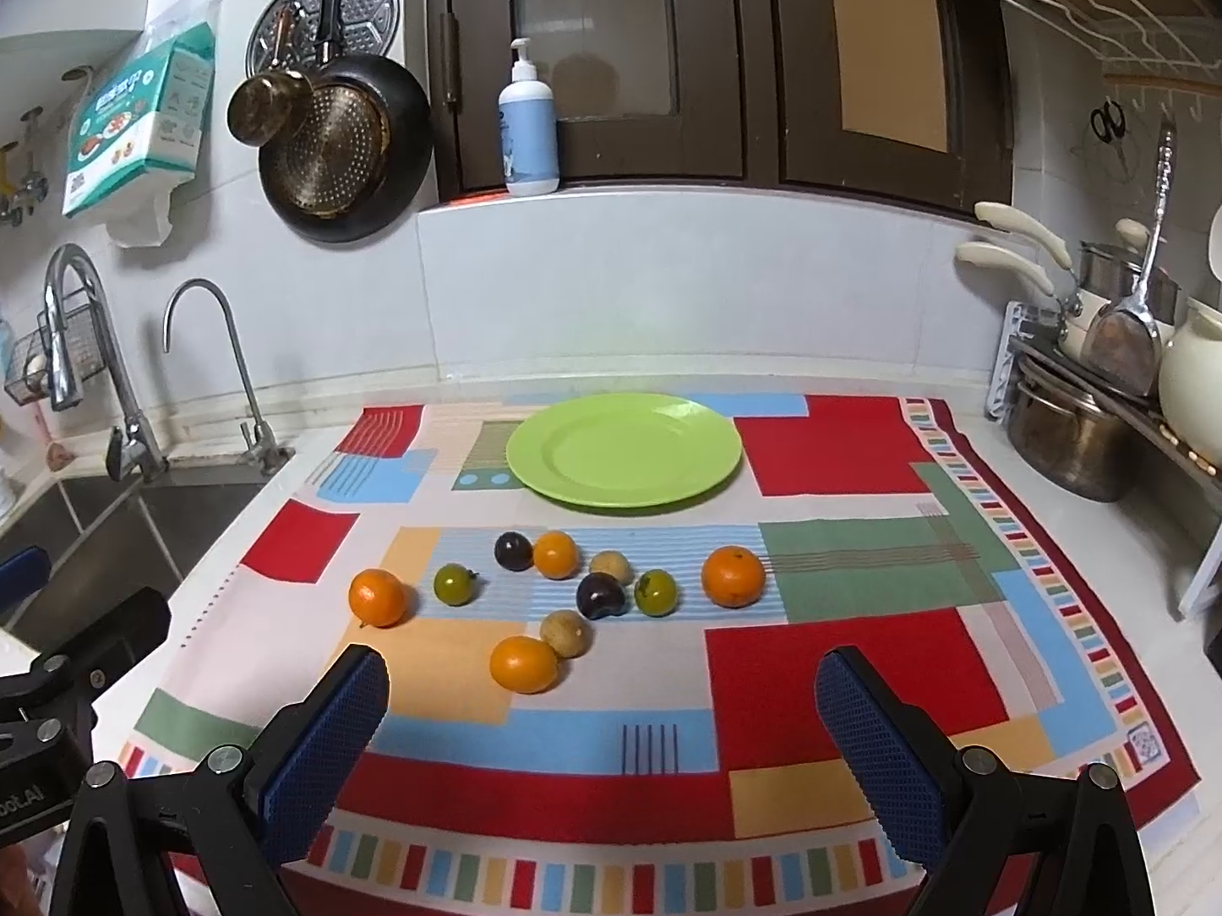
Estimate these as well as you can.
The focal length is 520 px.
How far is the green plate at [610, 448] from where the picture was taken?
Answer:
50.1 centimeters
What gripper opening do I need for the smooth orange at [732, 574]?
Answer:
4.0 centimeters
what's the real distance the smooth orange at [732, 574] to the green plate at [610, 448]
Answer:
22.3 centimeters
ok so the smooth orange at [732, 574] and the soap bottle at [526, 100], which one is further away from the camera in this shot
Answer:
the soap bottle
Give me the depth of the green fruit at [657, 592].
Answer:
31.2 centimeters
